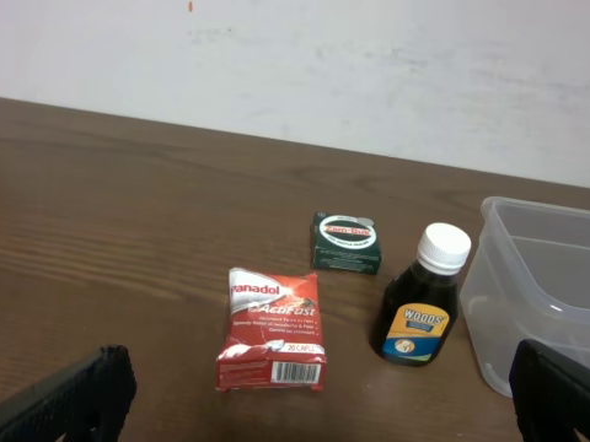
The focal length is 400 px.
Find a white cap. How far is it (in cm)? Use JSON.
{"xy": [445, 244], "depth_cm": 23.9}
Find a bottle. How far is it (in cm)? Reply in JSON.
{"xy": [417, 317], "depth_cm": 26.7}
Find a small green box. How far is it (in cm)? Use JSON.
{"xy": [347, 247], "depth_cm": 36.8}
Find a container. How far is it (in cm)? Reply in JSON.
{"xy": [584, 281], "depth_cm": 36.2}
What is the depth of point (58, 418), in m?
0.070
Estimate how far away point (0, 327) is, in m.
0.277
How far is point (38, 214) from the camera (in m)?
0.389
